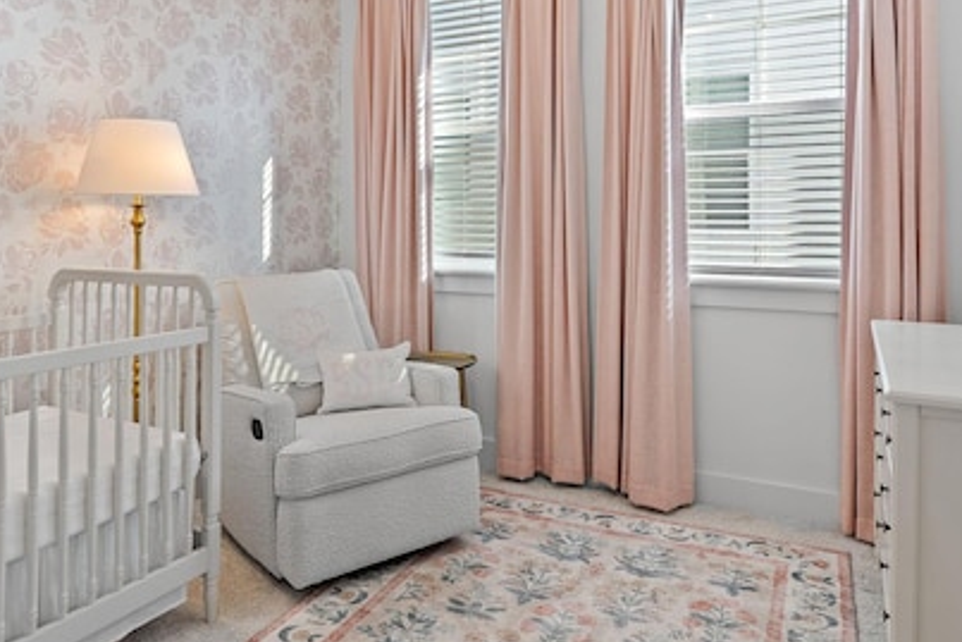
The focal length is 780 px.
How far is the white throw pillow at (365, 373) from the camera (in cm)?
274.8
